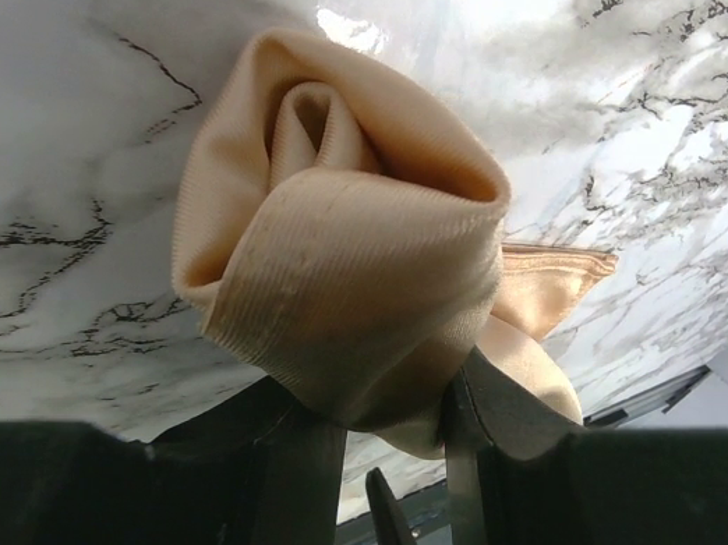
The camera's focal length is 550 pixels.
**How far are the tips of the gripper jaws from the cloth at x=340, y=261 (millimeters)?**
77

